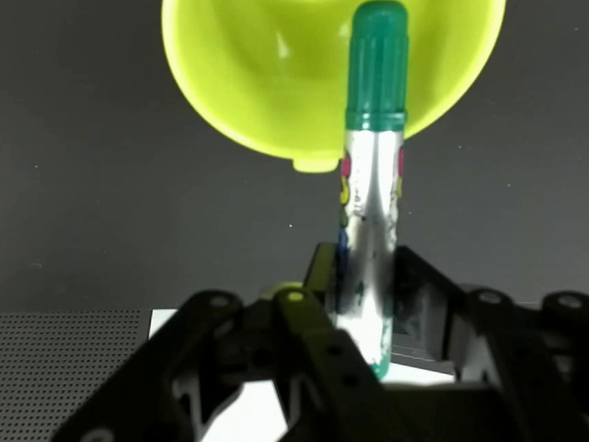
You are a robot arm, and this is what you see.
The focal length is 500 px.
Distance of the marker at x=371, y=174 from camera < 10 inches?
Yes
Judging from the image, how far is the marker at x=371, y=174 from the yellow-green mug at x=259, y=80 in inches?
I'd say 2.2 inches.
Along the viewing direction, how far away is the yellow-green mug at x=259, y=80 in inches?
6.7 inches or so.
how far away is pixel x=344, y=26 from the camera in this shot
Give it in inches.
It's 7.6 inches away.
